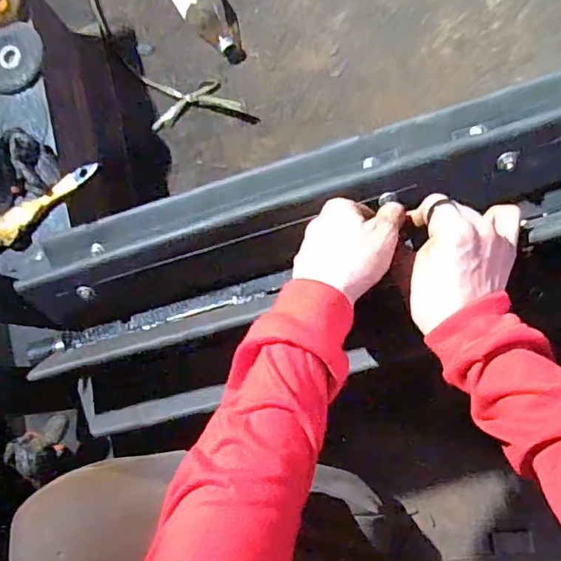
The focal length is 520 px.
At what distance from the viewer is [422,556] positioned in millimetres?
639

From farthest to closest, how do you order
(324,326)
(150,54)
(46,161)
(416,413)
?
(150,54) > (416,413) > (46,161) > (324,326)

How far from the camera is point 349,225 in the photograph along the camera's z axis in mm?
380

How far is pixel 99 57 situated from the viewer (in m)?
0.89

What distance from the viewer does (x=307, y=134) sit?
0.83 meters

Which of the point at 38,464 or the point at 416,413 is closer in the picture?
the point at 38,464

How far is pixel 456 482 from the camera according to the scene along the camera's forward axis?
672mm

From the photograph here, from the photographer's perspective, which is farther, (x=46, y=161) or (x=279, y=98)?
(x=279, y=98)

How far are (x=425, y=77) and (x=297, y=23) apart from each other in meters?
0.22

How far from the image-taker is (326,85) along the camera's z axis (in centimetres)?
84.3

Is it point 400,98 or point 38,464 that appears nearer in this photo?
point 38,464

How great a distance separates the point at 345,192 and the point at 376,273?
12.1cm

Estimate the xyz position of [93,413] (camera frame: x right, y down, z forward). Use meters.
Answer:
(-0.187, 0.137, 0.516)

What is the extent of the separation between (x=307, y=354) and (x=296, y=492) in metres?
0.09

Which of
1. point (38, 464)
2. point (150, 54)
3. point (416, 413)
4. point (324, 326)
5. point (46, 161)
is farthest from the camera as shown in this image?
point (150, 54)

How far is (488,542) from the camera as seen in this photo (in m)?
0.64

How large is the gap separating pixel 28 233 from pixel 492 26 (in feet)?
2.30

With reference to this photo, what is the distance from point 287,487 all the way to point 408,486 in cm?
45.8

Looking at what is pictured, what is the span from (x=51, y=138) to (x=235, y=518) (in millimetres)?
551

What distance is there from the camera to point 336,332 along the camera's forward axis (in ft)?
1.11

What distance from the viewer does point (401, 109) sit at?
2.685ft

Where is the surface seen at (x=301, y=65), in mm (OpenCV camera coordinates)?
(35, -317, 852)

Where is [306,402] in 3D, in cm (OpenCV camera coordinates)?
(1.7, 7.8, 31.6)
